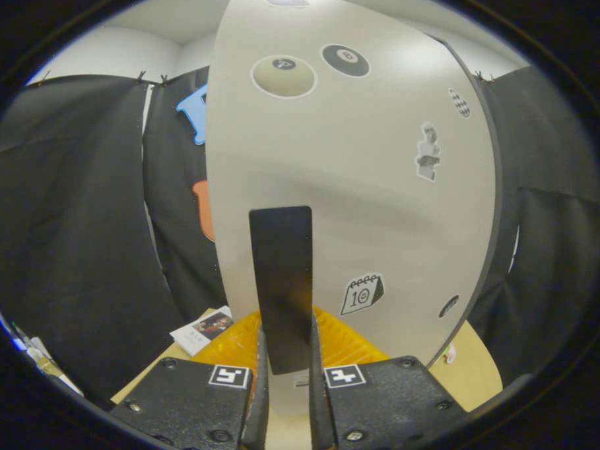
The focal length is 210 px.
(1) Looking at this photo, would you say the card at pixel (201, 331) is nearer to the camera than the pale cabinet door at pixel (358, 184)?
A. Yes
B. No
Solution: B
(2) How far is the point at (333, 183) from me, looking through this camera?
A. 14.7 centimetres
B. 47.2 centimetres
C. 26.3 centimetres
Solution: A
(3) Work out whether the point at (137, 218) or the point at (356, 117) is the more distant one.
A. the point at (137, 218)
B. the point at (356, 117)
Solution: A
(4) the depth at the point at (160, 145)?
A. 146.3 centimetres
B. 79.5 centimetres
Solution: B
